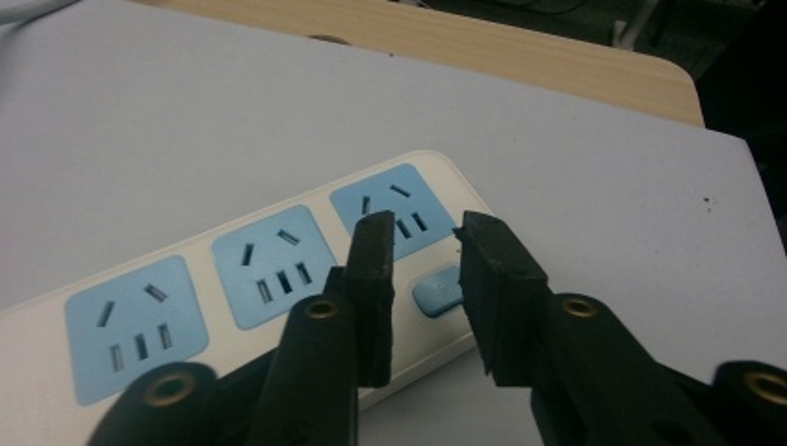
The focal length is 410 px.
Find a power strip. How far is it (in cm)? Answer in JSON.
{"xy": [186, 307], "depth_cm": 11.7}
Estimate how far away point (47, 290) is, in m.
0.151
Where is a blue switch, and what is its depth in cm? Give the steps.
Pixel: (437, 288)
Endpoints: (432, 273), (448, 310)
Size in the image = sqrt((448 - 432)^2 + (310 - 273)^2) = 40 px
True size ≈ 1.2 cm
Distance from the camera = focal length * true size / size in the image = 410 * 1.2 / 40 = 12.3 cm
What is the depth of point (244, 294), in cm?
12.0
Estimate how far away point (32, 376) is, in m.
0.106
